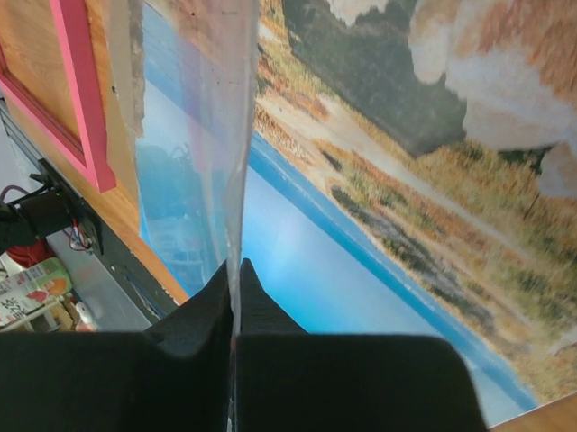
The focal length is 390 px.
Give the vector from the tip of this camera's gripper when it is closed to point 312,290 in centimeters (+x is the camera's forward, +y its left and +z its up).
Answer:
(9.0, -3.3, -2.6)

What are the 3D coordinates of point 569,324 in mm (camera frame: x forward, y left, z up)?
(145, -99, -38)

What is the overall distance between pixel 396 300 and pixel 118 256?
0.428 m

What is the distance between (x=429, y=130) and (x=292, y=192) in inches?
3.29

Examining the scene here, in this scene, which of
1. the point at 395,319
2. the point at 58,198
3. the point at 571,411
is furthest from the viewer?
the point at 58,198

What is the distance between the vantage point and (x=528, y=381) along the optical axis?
16.6cm

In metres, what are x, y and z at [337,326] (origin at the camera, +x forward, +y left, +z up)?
(0.236, -0.029, -0.066)

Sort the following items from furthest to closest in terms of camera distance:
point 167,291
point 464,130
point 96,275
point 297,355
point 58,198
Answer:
1. point 96,275
2. point 58,198
3. point 167,291
4. point 464,130
5. point 297,355

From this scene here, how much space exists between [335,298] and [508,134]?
0.128 metres

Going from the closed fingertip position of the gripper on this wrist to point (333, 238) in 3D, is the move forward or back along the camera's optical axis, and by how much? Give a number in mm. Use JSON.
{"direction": "forward", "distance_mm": 58}

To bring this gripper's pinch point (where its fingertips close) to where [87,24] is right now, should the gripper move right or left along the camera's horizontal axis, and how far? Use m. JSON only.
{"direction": "left", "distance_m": 0.148}

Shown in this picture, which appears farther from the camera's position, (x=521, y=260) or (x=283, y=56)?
(x=283, y=56)

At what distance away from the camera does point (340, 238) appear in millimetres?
203

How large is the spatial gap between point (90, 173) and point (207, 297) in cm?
37.6

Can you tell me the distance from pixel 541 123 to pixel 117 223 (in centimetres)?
44.9

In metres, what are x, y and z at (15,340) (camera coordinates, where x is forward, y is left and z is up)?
(0.032, 0.024, -0.011)

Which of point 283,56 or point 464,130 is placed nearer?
point 464,130

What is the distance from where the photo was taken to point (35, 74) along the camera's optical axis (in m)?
0.452

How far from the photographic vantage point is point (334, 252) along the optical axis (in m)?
0.210

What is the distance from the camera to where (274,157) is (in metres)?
0.210

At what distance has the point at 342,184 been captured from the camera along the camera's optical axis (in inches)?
7.34

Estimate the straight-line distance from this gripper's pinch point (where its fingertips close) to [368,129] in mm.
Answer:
77

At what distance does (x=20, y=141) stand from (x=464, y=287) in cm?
79.0

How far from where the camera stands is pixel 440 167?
15.1cm

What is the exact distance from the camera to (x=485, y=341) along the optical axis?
6.75 inches

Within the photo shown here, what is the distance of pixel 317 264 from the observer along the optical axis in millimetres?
224

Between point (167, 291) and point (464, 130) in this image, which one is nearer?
point (464, 130)
